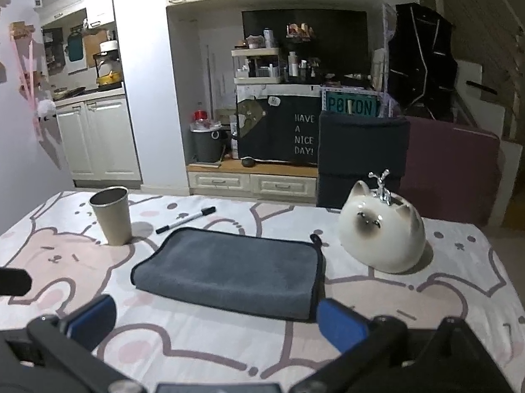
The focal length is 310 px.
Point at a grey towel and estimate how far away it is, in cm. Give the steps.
Position in the image: (249, 275)
Opposite edges: (133, 267), (323, 279)
Size in pixels = sqrt((323 - 133)^2 + (279 - 267)^2) = 190 px
True size: about 31.0 cm
Depth = focal length * true size / size in pixels = 310 * 31.0 / 190 = 50.6 cm
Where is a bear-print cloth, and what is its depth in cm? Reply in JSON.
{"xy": [162, 339], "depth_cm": 41.8}
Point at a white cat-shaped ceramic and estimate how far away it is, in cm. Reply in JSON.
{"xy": [382, 231], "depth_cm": 46.3}
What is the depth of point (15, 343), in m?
0.074
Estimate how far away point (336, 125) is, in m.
1.103
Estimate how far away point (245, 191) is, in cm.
237.5
